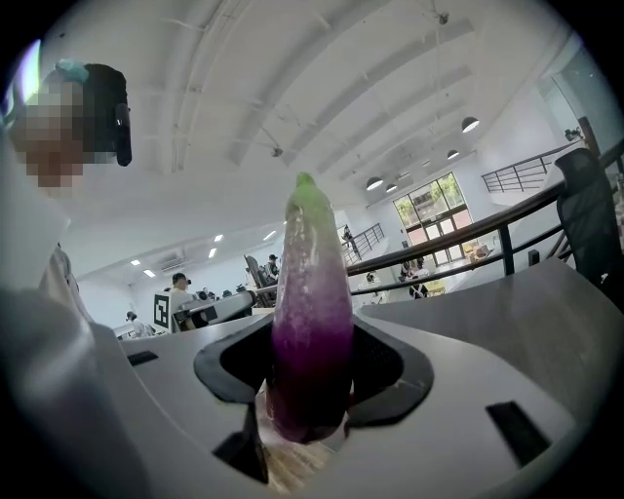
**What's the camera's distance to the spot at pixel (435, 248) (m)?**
Estimated at 0.705 meters.

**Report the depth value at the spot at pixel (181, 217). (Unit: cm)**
Roughly 178.9 centimeters.

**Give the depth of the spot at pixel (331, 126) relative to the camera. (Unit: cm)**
The spot at pixel (331, 126) sits about 300.1 centimeters away.

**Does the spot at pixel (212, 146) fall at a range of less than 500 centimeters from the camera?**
Yes

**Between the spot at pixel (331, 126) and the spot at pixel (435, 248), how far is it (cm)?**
It comes to 369.7 centimeters.

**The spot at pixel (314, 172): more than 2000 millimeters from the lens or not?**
Yes

